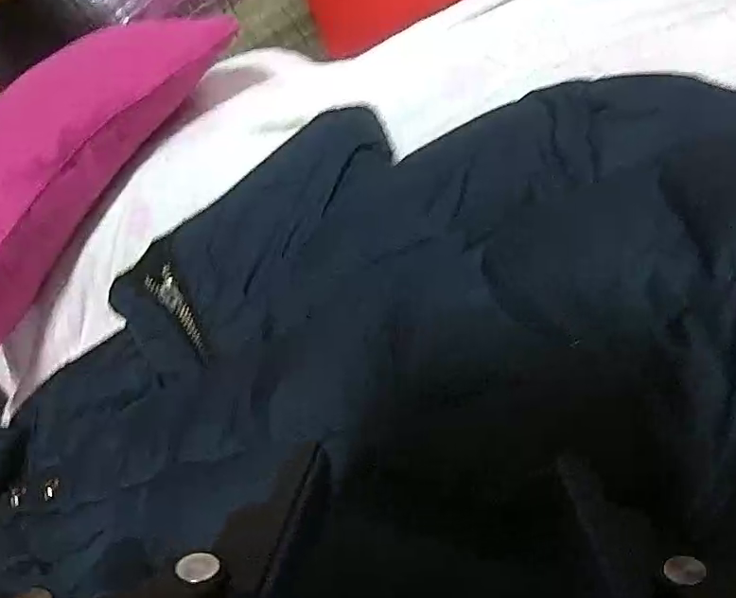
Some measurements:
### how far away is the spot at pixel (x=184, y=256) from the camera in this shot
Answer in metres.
0.308 m.

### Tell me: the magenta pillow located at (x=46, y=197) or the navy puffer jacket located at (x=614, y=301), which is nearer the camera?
The navy puffer jacket.

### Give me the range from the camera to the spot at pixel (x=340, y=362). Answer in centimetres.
19.9 cm.

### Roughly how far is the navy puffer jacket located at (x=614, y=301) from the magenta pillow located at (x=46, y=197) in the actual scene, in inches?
16.0 in.

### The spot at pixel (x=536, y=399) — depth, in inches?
6.2 in.

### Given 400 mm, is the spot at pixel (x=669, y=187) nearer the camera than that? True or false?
True.

